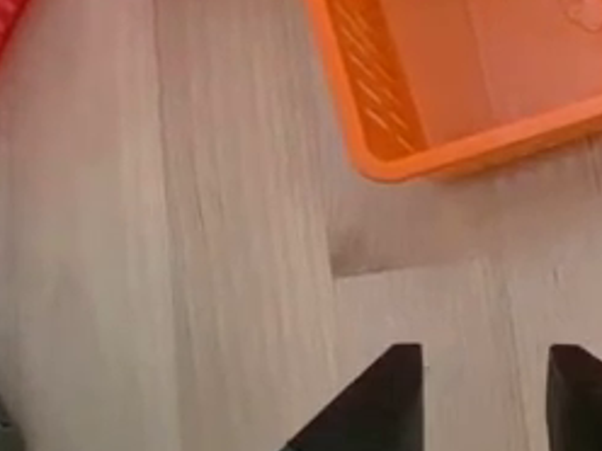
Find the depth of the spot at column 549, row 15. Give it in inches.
about 8.5 in
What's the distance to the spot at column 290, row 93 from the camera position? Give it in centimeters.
about 23.0 cm
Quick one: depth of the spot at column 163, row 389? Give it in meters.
about 0.221 m
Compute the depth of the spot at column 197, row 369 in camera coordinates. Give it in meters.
about 0.220 m
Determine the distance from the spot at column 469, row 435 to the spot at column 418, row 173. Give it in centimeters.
about 7.8 cm
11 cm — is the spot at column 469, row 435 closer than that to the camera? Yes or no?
no
